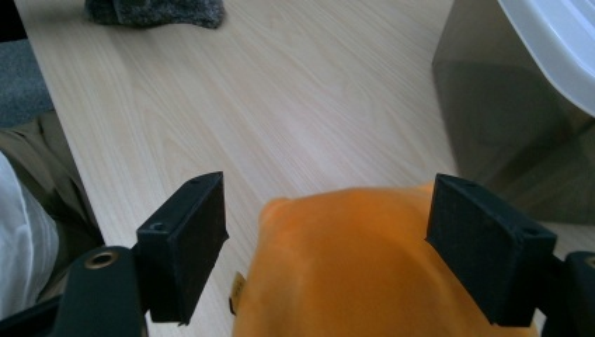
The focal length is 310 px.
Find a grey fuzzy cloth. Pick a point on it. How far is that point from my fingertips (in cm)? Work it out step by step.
Where the fingertips would meet: pixel (321, 186), depth: about 11.2 cm
Grey fuzzy cloth: pixel (117, 16), depth: about 34.2 cm
Forward = object depth - fingertip depth = 34.2 - 11.2 = 23.0 cm
Right of the fingertips: about -21.3 cm
Down from the fingertips: about -17.9 cm
Straight-line distance = sqrt(forward^2 + right^2 + down^2) = sqrt(23.0^2 + (-21.3)^2 + (-17.9)^2) = 36.1 cm
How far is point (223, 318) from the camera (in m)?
0.19
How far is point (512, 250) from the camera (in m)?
0.07
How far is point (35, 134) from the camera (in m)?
0.35
